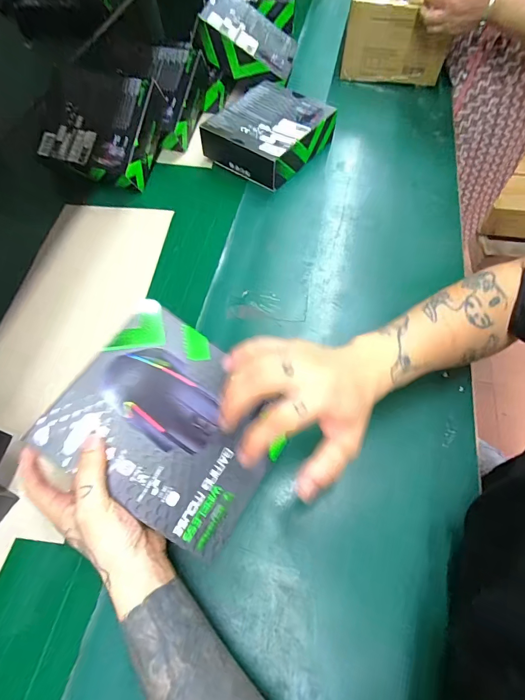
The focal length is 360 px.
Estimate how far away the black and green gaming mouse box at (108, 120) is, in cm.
61.3
